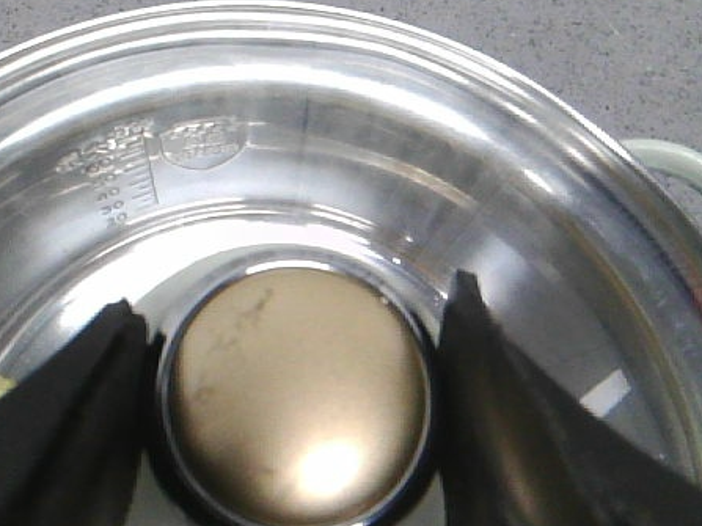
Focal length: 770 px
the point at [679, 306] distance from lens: 19.7 centimeters
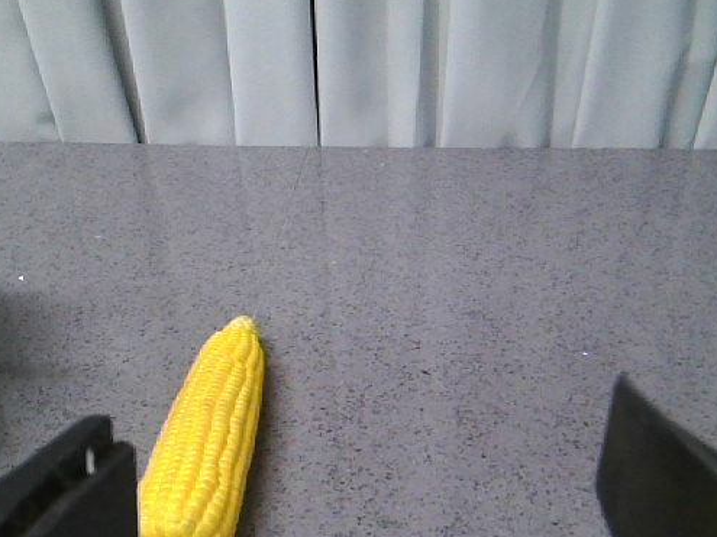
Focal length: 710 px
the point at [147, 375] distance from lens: 46.1 centimeters
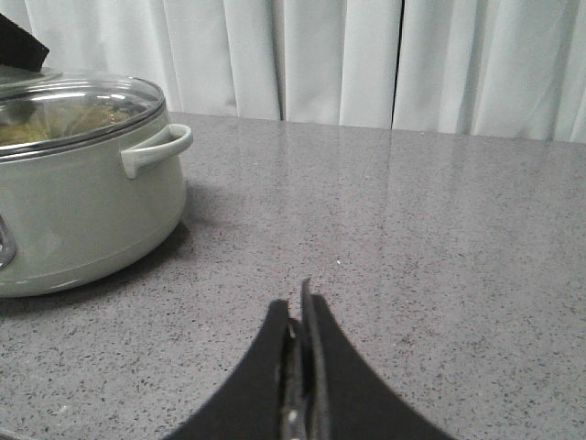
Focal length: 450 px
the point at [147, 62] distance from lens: 85.3 centimeters
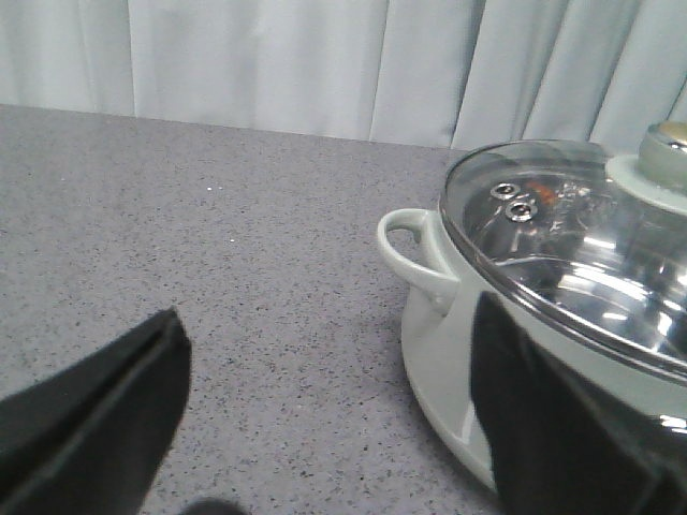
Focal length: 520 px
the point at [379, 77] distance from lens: 68.2 centimeters
